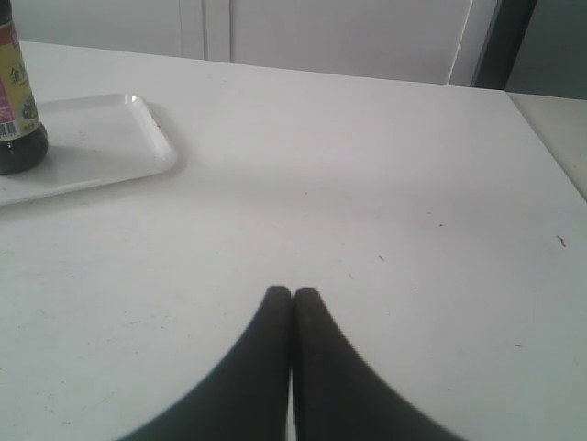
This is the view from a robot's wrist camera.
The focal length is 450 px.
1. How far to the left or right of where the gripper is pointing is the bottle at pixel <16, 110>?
Left: 23.3cm
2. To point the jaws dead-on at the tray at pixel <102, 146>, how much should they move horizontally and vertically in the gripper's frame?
Left: 19.3cm; down: 4.0cm
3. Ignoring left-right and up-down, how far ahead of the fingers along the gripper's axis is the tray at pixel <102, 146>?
36.5cm
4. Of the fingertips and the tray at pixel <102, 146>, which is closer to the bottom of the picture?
The fingertips
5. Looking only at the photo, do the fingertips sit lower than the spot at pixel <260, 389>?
No
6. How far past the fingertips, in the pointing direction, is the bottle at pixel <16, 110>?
29.6cm
